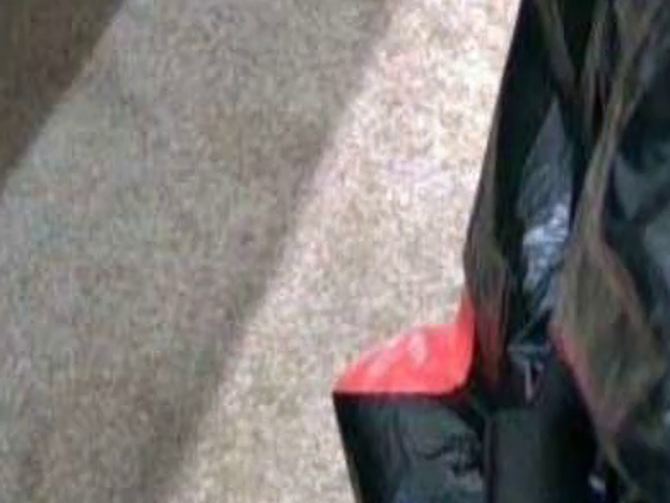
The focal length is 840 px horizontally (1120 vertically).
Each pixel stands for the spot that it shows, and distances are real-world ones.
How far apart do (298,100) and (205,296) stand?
0.126 meters

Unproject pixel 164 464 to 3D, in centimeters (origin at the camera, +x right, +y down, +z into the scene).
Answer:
(-8.2, 8.0, 43.6)

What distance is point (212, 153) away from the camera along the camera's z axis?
54.3cm

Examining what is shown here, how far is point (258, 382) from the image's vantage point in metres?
0.457

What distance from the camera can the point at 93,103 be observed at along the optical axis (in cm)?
56.7

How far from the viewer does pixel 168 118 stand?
55.8cm

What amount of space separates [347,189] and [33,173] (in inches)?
7.13

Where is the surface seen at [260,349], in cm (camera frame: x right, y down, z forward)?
(-3.8, 4.0, 46.8)

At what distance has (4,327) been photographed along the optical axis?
48.5 centimetres

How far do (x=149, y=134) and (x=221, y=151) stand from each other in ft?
0.145

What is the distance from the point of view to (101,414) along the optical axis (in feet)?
1.488

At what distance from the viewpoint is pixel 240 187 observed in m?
0.527

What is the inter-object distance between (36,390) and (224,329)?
9.4 centimetres

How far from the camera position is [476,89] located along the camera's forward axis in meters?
0.557

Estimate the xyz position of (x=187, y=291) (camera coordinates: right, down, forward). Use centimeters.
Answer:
(-7.8, 1.8, 49.0)

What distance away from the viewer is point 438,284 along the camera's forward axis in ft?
1.575

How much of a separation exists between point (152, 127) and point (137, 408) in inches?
6.05
